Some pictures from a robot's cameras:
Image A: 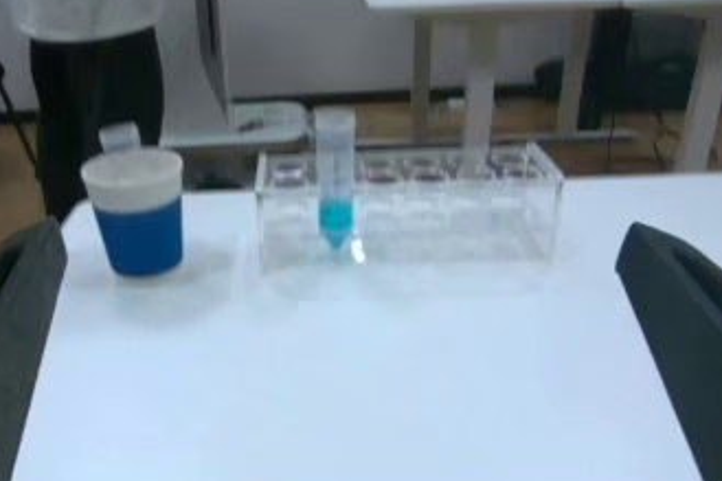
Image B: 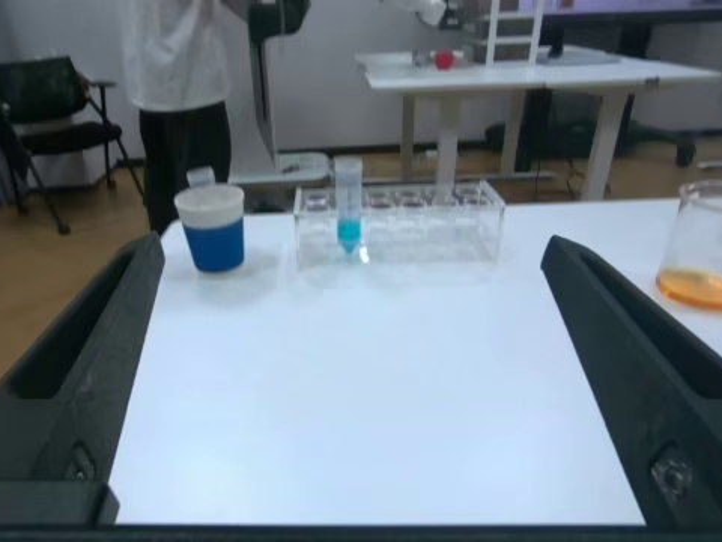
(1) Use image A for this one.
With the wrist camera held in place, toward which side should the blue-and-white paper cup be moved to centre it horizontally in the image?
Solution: Right
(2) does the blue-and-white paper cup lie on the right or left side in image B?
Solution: Left
